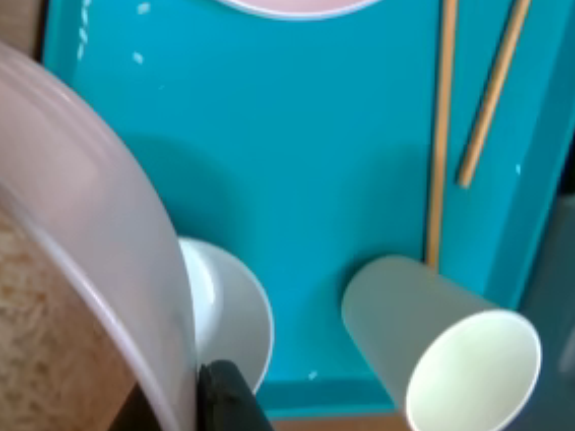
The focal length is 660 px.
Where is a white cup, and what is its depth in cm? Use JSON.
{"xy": [405, 316], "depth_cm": 32.8}
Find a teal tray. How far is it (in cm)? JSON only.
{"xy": [265, 110], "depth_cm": 33.5}
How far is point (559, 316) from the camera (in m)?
0.39
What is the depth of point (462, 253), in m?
0.40
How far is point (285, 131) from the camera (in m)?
0.34
